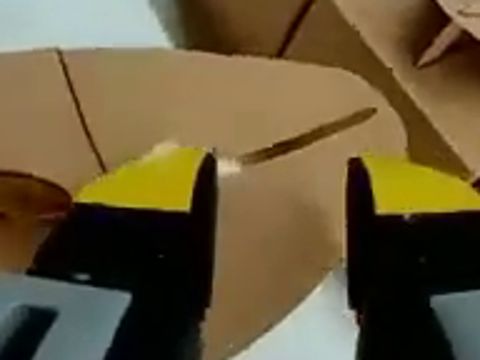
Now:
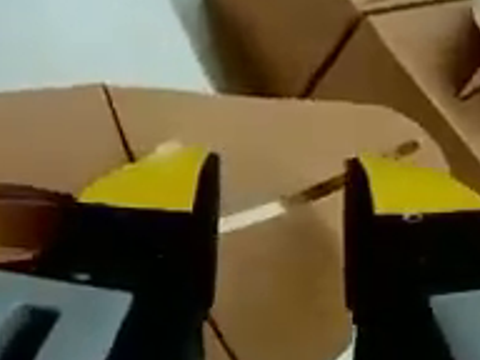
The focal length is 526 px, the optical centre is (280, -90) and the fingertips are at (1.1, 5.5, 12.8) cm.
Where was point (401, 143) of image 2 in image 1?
[359, 110]
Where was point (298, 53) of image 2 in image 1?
[263, 29]
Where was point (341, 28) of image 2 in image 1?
[300, 0]
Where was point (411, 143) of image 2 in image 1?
[369, 110]
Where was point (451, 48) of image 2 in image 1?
[411, 19]
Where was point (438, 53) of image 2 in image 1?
[399, 24]
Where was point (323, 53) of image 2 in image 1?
[285, 26]
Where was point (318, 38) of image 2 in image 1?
[280, 12]
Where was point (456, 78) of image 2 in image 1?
[414, 48]
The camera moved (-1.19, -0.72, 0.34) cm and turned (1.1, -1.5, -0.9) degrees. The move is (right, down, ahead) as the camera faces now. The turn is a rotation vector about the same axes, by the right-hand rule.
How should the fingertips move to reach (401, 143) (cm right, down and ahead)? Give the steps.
Same point in image 1: (359, 110)
Lens distortion: too large to triangulate
Depth ≈ 13.9 cm
Right of the camera ≈ 3.5 cm
Down from the camera ≈ 6.8 cm
From the fingertips = (right, down, depth) - fingertips = (3.5, 6.8, 13.9) - (1.1, 5.5, 12.8) = (2.4, 1.3, 1.1) cm
Between the fingers? maybe
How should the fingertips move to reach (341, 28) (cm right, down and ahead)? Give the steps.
Same point in image 1: (300, 0)
Lens distortion: small
Without the rotation = (300, 0) rotated by (-1.1, 1.5, 0.9) degrees = (312, 11)
Shift in x = 312 - 341 = -29 px
Pixels from centre = 312 - 280 = 32 px
Depth = (focal length × move right - pixels from centre × move ahead) / shift = (526 × (-1.19) - 32 × 0.34) / (-29) = (-625.94 - 10.88) / (-29) = -636.82 / (-29) = 22.0 cm
Right of the camera ≈ 2.6 cm
Down from the camera ≈ 5.1 cm
From the fingertips = (right, down, depth) - fingertips = (2.6, 5.1, 22.0) - (1.1, 5.5, 12.8) = (1.5, -0.4, 9.2) cm
Between the fingers? no
